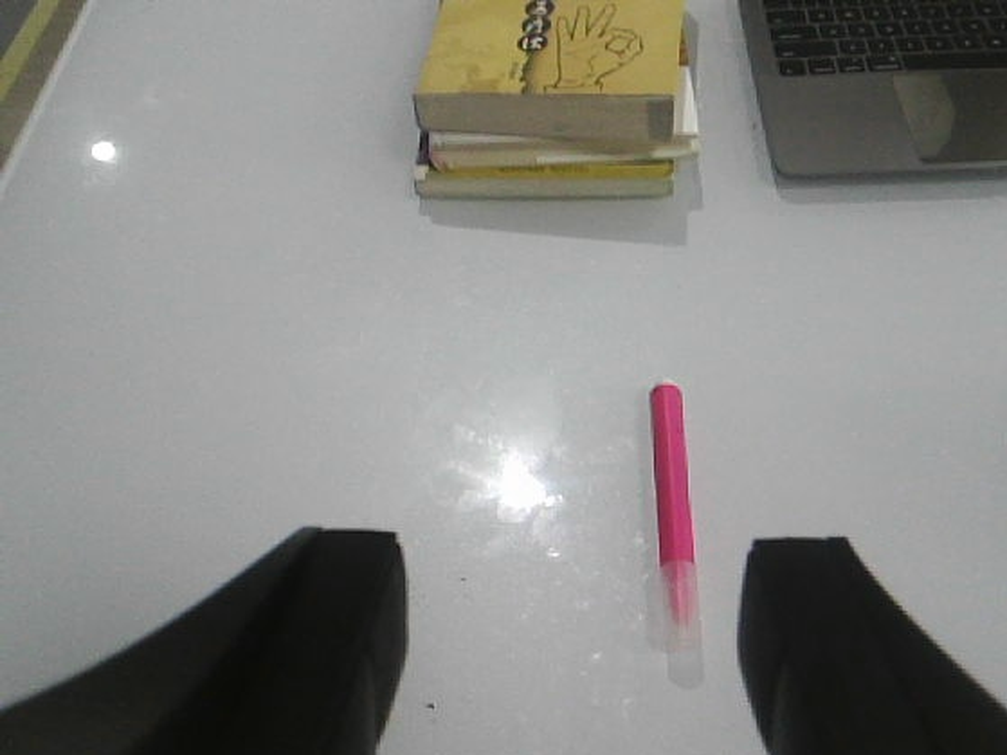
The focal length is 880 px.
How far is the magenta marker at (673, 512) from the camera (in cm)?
41.2
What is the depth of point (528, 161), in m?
0.518
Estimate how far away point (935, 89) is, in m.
0.566
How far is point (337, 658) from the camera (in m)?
0.091
